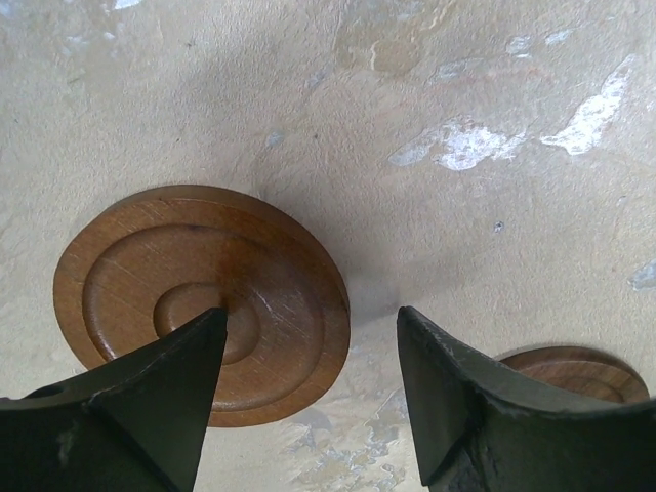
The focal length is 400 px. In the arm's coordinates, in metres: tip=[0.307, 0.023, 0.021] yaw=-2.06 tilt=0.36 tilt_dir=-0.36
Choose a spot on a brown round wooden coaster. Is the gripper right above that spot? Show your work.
Brown round wooden coaster: pixel (176, 251)
Going straight down, the gripper lands at: (311, 316)
Offset right in the picture ~ -0.046 m
Offset up in the picture ~ 0.027 m
Picture right, in the arm's axes = (cos(yaw), sin(yaw)) = (cos(-2.06), sin(-2.06)) = (-0.470, -0.883)
Picture up, in the arm's axes = (-sin(yaw), cos(yaw)) = (0.883, -0.470)
Move = offset right * picture right + offset up * picture up = -0.046 * (-0.470, -0.883) + 0.027 * (0.883, -0.470) = (0.045, 0.028) m
New position = tip + move = (0.307, 0.023) + (0.045, 0.028) = (0.352, 0.051) m
Distance to move = sqrt(0.045**2 + 0.028**2) = 0.053 m
Lined up (within 0.02 m)? 0.053 >= 0.02, so no
